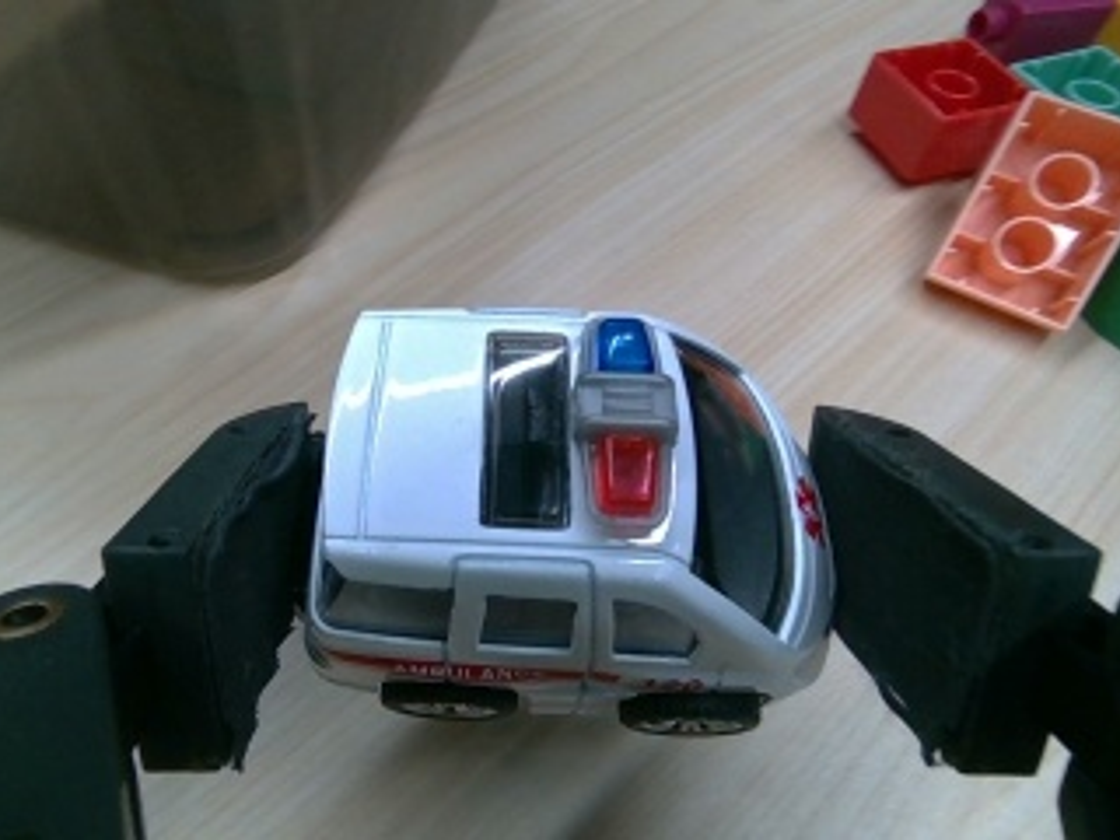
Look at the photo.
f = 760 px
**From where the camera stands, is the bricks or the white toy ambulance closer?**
Pretty sure it's the white toy ambulance.

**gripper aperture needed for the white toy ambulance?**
Roughly 5.4 cm.

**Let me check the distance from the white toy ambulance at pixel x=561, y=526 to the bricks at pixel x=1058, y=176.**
About 17.6 cm.

